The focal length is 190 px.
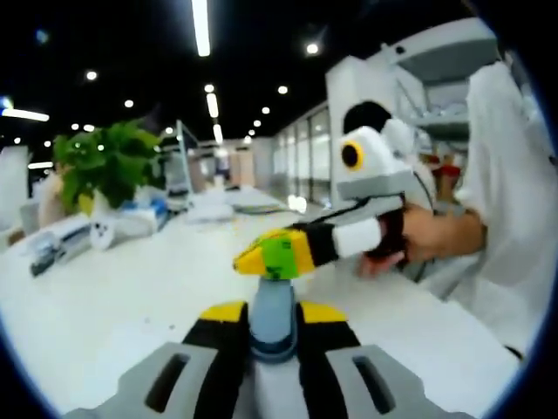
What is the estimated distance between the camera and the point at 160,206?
1.222 feet

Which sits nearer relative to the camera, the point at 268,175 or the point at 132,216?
the point at 132,216

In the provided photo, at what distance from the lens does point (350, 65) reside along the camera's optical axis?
1.787 m

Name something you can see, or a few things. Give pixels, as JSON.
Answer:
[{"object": "green plant", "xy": [108, 161]}, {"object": "white table", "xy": [105, 305]}]

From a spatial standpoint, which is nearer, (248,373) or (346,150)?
(248,373)

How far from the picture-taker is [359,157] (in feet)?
0.508

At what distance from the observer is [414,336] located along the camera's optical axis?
0.084 meters

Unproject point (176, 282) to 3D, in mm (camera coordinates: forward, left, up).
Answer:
(168, 107, -68)

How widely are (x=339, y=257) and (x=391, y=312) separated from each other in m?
0.072

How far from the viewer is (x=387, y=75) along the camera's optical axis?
1375 mm

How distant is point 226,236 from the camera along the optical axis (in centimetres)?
31.3

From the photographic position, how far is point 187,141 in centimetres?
48.4

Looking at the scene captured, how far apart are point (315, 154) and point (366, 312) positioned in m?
4.946

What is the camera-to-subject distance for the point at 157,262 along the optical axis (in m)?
0.208

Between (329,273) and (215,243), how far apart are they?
0.179 metres

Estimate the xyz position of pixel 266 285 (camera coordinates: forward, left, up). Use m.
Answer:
(0.102, 0.006, -0.039)

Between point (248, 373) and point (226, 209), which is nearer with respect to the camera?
point (248, 373)

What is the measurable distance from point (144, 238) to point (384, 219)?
385 mm
